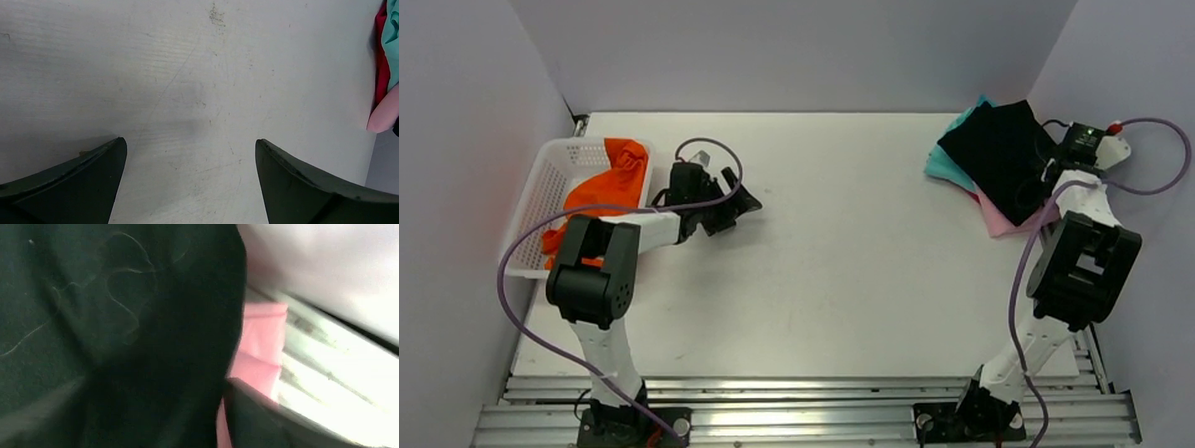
Operator: How much lateral travel brings the tool tip in line with the black cloth t-shirt at (58, 323)? A rough figure will do. Don't use digits.
Robot: Forty-four millimetres left.
Operator: How much approach distance remains between the fingertips and the pink cloth shirt at (263, 339)? A rough figure will do. Don't use digits.
Robot: Fifty-two millimetres.
Operator: Compute the lateral displacement of the pink cloth shirt at (263, 339) from the center of the fingertips. A rough figure will do. Don't use digits.
Robot: Seventy-one millimetres right.
Operator: Would the black cloth t-shirt at (58, 323) remain out ahead of the end effector after it moves 50 millimetres forward?
Robot: No.
